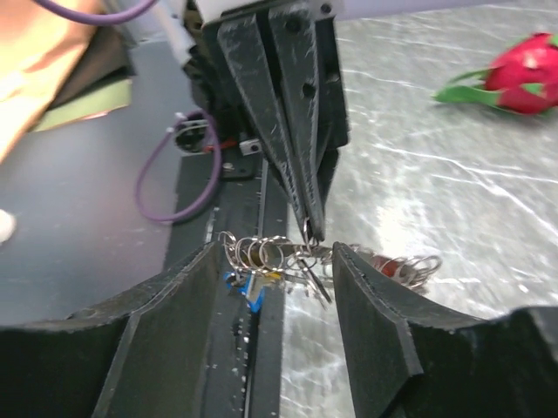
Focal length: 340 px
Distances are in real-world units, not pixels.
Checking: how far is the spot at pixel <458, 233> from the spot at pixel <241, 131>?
~31.8 centimetres
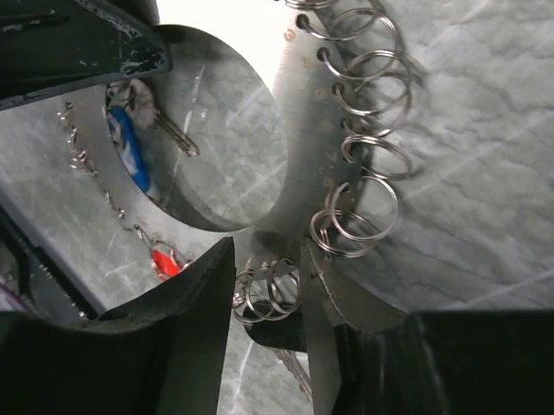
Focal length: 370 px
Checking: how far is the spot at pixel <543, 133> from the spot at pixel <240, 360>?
~17.7 centimetres
